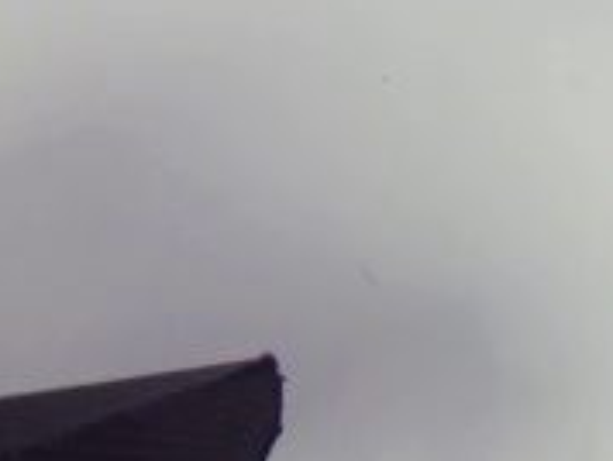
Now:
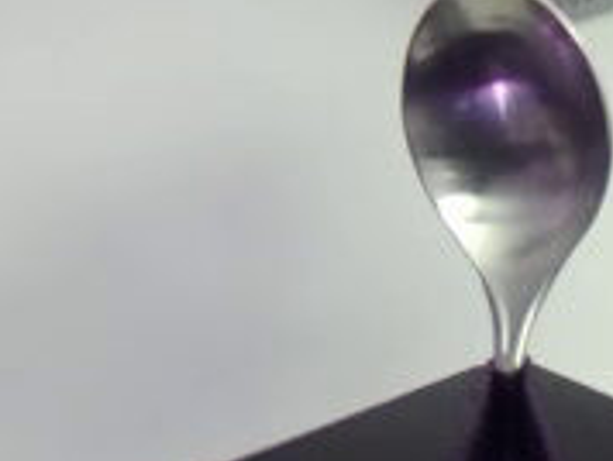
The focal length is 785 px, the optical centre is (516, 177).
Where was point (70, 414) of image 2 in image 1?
[92, 163]
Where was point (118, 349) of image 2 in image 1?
[171, 85]
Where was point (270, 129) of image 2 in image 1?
out of view
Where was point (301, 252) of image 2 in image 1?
out of view
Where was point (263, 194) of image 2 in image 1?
out of view
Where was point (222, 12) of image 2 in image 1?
out of view
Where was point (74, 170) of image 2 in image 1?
out of view
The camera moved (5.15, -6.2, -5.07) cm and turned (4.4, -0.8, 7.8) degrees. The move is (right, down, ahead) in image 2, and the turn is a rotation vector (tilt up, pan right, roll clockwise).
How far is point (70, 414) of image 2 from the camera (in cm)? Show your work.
Match in image 1: (92, 163)
Lens distortion: too large to triangulate
Depth ≈ 25.2 cm
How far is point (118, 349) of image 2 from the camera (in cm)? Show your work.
Match in image 1: (171, 85)
Lens distortion: too large to triangulate
Depth ≈ 26.5 cm
